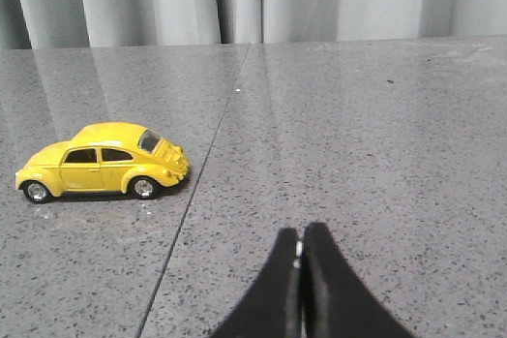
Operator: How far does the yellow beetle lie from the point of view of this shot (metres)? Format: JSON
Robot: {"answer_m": 0.305}
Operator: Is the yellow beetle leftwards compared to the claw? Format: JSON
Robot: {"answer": true}
